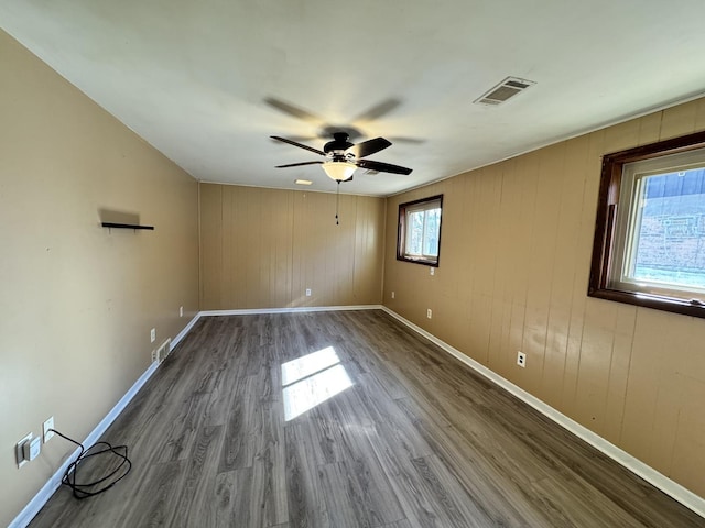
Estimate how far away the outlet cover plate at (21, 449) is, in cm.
129.1
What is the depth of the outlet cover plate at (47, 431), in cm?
145.6
